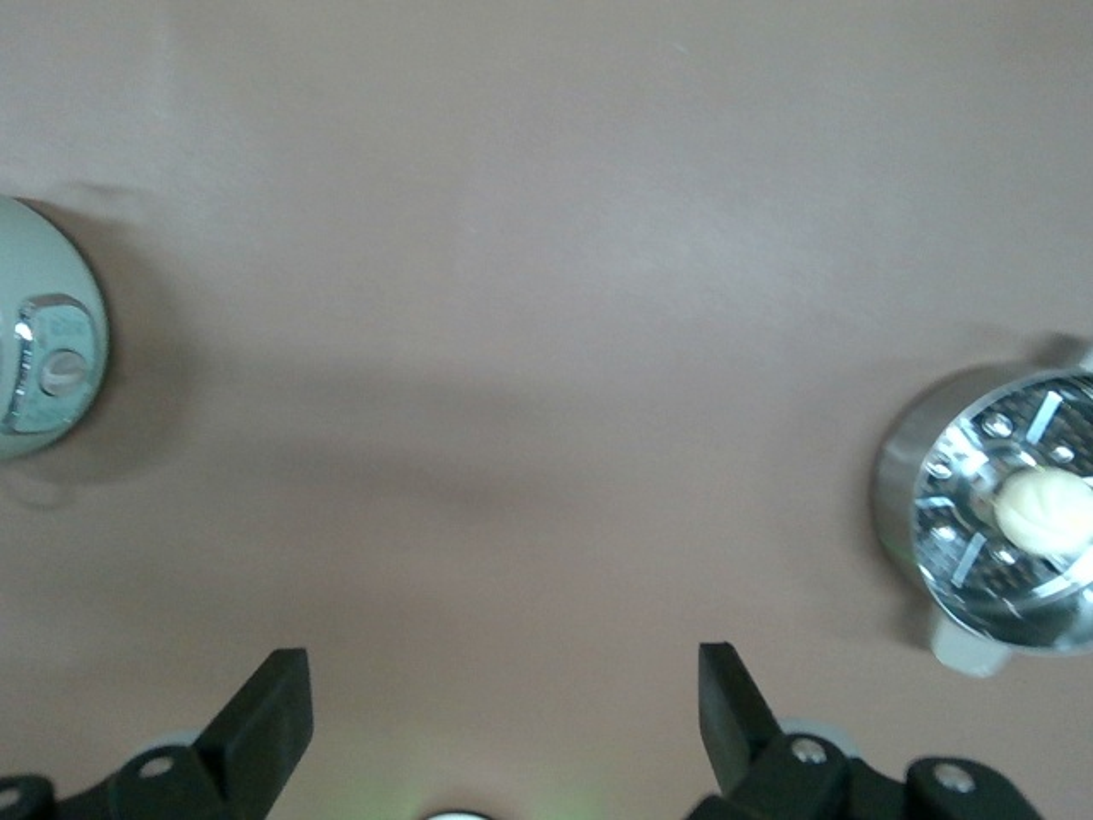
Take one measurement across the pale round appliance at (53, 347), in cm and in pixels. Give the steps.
Actual size ~ 18.5 cm
Edges: (53, 228), (53, 439)
Size in pixels = 439 - 228 = 211 px
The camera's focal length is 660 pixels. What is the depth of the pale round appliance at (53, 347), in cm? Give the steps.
Distance = focal length * actual size / size in pixels = 660 * 18.5 / 211 = 57.9 cm
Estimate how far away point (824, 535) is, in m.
0.616
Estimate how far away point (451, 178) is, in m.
0.585
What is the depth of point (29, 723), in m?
0.705
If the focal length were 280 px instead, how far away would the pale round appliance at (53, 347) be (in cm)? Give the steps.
Distance = focal length * actual size / size in pixels = 280 * 18.5 / 211 = 24.5 cm
